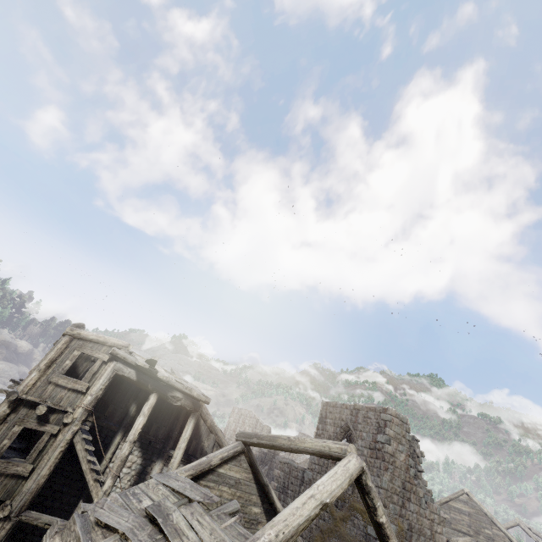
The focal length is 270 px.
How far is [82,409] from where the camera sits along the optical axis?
10.5 m

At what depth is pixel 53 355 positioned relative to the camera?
416 inches

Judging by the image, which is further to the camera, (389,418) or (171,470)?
(389,418)

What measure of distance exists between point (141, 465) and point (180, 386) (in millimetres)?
4347

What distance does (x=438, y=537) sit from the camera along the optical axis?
15438mm

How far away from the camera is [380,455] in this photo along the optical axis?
15367 millimetres

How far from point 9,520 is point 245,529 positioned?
351 inches

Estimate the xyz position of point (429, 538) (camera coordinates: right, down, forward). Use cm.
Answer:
(883, 1485, 1506)

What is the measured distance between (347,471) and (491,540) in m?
25.4

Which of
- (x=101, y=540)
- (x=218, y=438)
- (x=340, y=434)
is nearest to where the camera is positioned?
(x=101, y=540)

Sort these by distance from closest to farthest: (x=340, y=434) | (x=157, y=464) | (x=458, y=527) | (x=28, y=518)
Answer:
1. (x=28, y=518)
2. (x=157, y=464)
3. (x=340, y=434)
4. (x=458, y=527)

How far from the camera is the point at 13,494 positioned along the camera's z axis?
9.02 meters

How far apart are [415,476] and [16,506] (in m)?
21.3

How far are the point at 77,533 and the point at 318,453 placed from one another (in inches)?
221

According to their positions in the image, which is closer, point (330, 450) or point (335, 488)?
point (335, 488)

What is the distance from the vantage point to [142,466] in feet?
42.8

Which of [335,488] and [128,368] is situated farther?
[128,368]

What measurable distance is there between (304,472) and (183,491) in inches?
681

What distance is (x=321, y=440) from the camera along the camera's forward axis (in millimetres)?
7660

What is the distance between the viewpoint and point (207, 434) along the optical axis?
15.3 meters

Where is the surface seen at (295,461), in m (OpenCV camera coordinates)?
(3.18, 25.17, 35.72)

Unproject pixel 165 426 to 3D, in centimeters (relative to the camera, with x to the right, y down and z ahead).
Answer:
(-549, 810, 1412)

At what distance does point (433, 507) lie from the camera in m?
15.9
